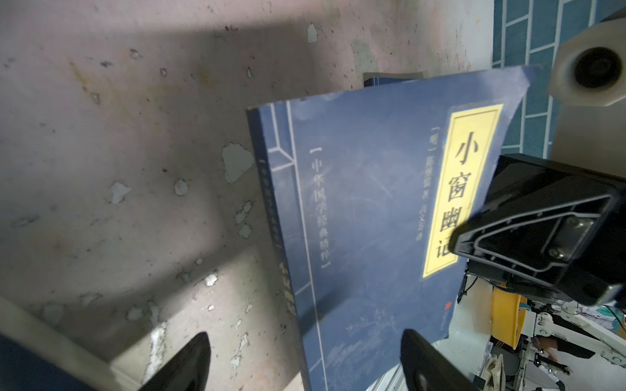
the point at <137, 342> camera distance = 10 centimetres
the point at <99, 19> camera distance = 8 centimetres
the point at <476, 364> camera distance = 68 centimetres
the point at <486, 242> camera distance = 14 centimetres
